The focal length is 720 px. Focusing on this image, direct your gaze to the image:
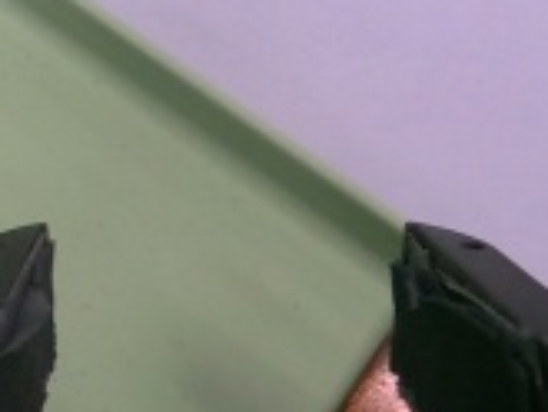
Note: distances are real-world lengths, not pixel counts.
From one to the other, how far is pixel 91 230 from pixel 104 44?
0.148ft

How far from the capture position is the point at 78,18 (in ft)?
0.543

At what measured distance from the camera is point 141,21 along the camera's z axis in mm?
180

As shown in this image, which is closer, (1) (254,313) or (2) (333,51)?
(1) (254,313)

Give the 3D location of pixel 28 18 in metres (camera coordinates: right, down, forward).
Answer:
(-0.059, -0.045, 0.169)

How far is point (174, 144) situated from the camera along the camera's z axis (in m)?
0.163

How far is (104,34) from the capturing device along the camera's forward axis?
0.165 metres

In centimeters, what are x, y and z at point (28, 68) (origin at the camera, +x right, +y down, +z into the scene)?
(-5.8, -3.3, 16.5)

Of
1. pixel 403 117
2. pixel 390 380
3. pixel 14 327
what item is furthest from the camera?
pixel 403 117

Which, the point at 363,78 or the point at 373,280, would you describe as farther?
the point at 363,78

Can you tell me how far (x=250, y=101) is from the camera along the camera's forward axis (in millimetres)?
176

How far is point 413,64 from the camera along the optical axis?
190 millimetres

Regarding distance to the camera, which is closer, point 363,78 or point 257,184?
point 257,184

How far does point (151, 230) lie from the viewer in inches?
6.05

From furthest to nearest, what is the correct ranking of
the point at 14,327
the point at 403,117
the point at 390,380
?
the point at 403,117 → the point at 390,380 → the point at 14,327

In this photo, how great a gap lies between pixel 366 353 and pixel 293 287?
0.066ft

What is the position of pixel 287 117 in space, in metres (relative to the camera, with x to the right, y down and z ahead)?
(0.002, -0.021, 0.176)

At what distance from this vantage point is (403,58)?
190mm

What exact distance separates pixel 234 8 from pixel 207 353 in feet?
0.298

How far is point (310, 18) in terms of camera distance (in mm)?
190

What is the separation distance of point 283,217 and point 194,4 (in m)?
0.063

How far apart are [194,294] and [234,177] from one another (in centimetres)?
2.9
